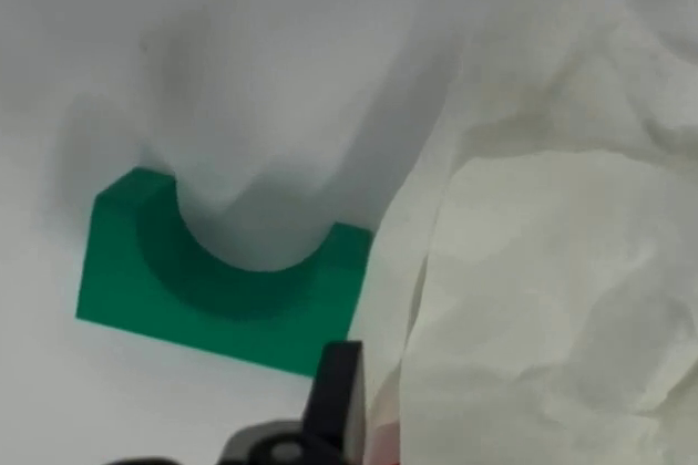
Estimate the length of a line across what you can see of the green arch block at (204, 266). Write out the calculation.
True span ≈ 6.0 cm
Edge pixels: (89, 237), (355, 306)
Apparent span = sqrt((355 - 89)^2 + (306 - 237)^2) = 275 px
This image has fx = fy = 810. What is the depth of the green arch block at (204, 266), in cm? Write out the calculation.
Distance = focal length * true span / apparent span = 810 * 6.0 / 275 = 17.7 cm
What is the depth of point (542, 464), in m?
0.213
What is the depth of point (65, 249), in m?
0.211
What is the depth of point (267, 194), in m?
0.206
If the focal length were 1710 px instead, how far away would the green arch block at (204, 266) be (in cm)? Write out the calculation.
Distance = focal length * true span / apparent span = 1710 * 6.0 / 275 = 37.3 cm
